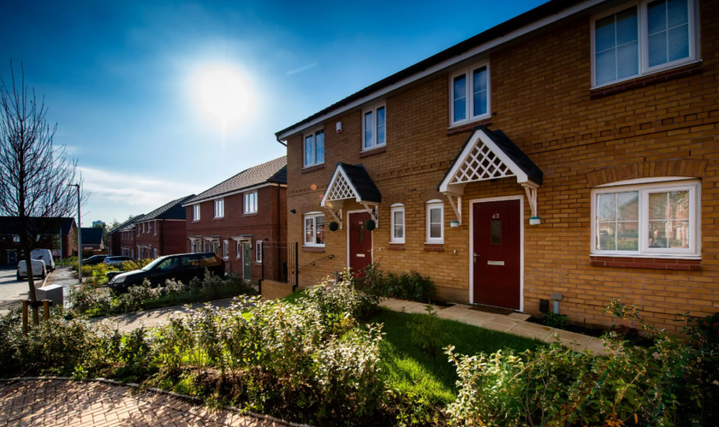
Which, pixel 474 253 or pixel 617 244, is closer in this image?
pixel 617 244

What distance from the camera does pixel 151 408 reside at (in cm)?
404

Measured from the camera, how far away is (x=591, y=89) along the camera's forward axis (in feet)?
19.2

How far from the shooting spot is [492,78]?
7.16 metres

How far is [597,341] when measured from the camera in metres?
5.03

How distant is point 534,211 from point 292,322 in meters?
5.08

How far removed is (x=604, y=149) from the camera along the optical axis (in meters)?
5.69

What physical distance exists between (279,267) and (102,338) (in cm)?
944

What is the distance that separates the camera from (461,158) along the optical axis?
6770 mm

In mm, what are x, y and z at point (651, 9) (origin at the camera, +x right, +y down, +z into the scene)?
(4883, -3400, 5379)

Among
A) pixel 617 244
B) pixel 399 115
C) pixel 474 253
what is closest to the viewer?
pixel 617 244

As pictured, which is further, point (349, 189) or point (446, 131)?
point (349, 189)

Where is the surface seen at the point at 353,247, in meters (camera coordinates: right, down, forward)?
(-0.19, 1.10, 10.48)

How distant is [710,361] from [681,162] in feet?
13.4

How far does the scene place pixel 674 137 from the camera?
5070mm

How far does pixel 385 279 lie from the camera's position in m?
8.57

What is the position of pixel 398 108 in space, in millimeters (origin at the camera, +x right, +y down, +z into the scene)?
(1116, -2973, 9148)

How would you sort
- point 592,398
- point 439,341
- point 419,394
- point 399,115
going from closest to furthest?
point 592,398 → point 419,394 → point 439,341 → point 399,115

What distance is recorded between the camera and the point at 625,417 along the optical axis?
2.13 m

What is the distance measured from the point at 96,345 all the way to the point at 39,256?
128 feet

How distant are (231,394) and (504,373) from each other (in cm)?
340

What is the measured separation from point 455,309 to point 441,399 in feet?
11.7

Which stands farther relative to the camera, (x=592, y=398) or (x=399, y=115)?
(x=399, y=115)
